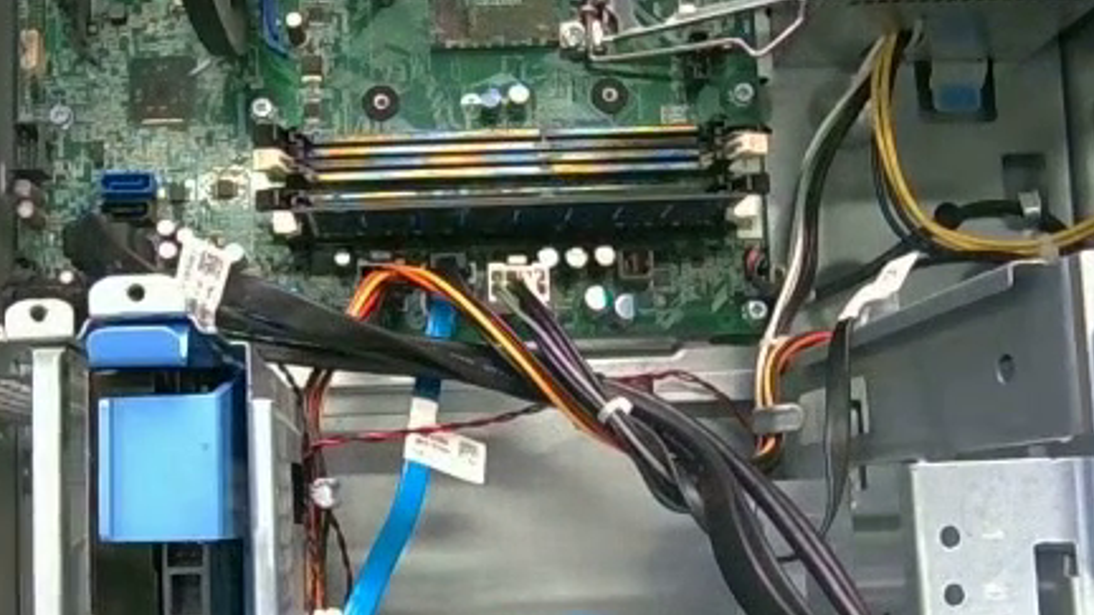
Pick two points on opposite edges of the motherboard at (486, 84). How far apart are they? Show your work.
Real size ≈ 24.4 cm
Endpoints: (18, 84), (763, 84)
Apparent size = 763 - 18 = 745 px
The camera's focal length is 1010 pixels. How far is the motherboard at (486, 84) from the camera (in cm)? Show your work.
Distance = focal length * real size / apparent size = 1010 * 24.4 / 745 = 33.1 cm
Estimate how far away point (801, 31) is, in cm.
31.6
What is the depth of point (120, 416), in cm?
18.0
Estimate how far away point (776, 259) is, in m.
0.328
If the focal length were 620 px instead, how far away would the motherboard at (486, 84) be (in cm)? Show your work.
Distance = focal length * real size / apparent size = 620 * 24.4 / 745 = 20.3 cm
